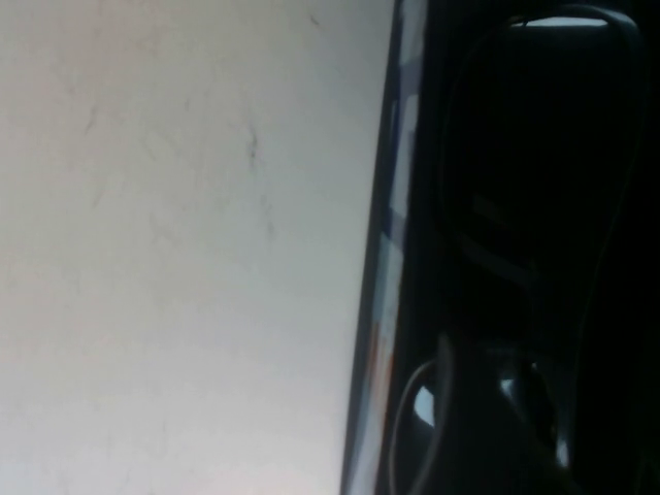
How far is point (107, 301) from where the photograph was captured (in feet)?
0.56

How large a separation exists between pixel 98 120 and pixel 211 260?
4.7cm

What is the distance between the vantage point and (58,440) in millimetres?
179

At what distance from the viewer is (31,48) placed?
159mm

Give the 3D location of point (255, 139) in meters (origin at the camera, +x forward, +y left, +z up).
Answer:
(0.164, 0.019, 0.032)

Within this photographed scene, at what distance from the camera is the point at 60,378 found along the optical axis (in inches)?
6.81

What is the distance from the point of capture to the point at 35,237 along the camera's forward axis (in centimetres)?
16.7

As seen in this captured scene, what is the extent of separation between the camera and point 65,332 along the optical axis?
0.17 metres

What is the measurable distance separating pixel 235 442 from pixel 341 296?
0.05 metres

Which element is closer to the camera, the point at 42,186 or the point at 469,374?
the point at 469,374

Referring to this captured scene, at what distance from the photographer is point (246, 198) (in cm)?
16.7

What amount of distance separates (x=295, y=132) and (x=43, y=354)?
0.09 meters

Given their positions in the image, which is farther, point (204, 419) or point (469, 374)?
point (204, 419)

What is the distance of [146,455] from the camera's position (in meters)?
0.18

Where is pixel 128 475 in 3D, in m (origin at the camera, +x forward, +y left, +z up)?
(0.182, 0.058, -0.062)

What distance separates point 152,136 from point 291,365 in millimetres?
73

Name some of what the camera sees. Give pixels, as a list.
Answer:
- dark glasses (536,133)
- printed wall (388,258)
